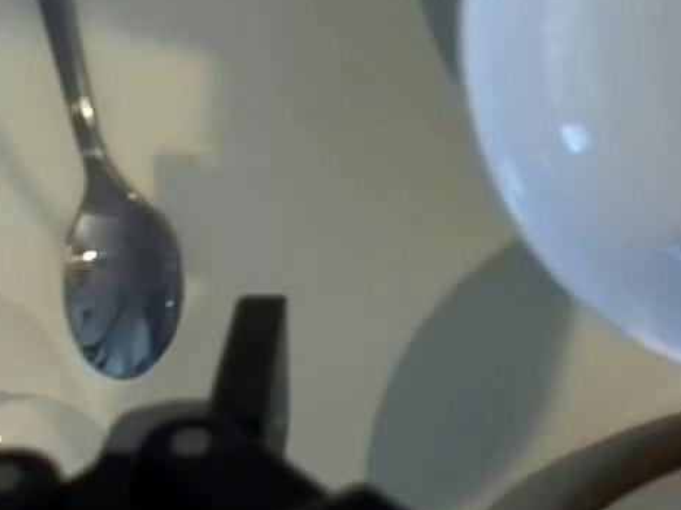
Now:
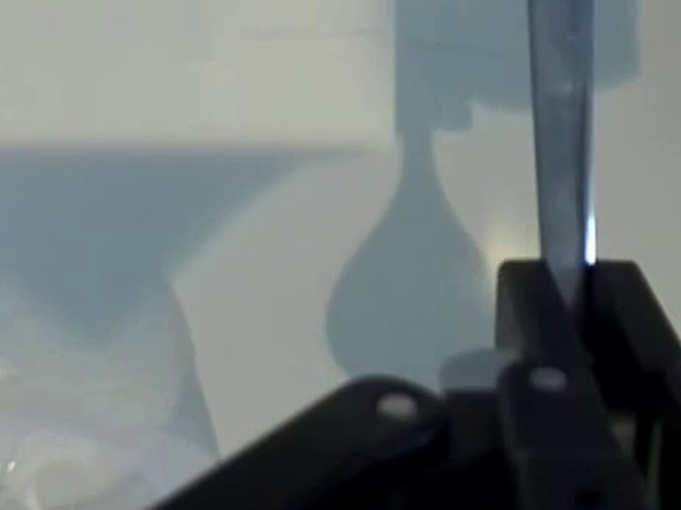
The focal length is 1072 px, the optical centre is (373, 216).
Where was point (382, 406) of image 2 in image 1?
on the gripper
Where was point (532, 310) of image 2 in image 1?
on the gripper
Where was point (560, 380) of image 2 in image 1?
on the gripper
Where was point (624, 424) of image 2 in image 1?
on the gripper
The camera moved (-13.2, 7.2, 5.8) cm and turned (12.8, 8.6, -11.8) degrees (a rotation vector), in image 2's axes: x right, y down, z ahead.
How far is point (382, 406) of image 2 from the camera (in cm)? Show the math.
Match in image 1: it moves with the camera, so can't triangulate
Depth by eye ≈ 11.9 cm
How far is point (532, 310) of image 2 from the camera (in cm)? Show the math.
Match in image 1: it moves with the camera, so can't triangulate
Depth by eye ≈ 14.9 cm
